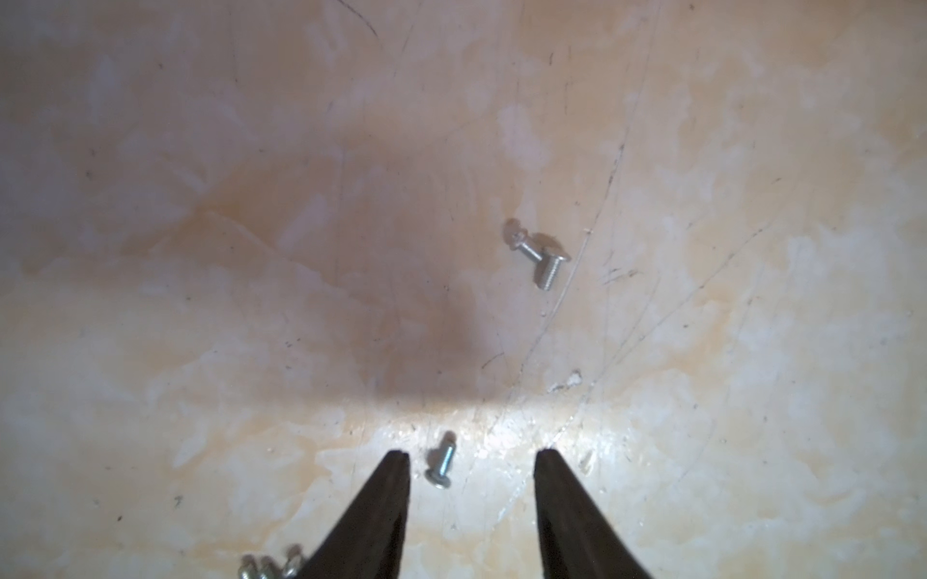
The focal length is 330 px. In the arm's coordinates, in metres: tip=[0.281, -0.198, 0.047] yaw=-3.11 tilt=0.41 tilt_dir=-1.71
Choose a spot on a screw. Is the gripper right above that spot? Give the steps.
Screw: at (555, 254)
Spot straight below the gripper: (461, 410)
Offset right in the image ≈ 0.037 m
Offset up in the image ≈ 0.060 m
Image right, in the arm's axes = (cos(yaw), sin(yaw)) = (cos(-3.11), sin(-3.11)) = (-1.000, -0.032)
Image up, in the arm's axes = (-sin(yaw), cos(yaw)) = (0.032, -1.000)
Move = offset right × image right + offset up × image up = 0.037 × (-1.000, -0.032) + 0.060 × (0.032, -1.000) = (-0.035, -0.061) m
New position = tip + move = (0.281, -0.198) + (-0.035, -0.061) = (0.246, -0.259) m
Length of the move = √((-0.035)² + (-0.061)²) = 0.070 m
Lined up (within 0.02 m)? 0.070 ≥ 0.02, so no
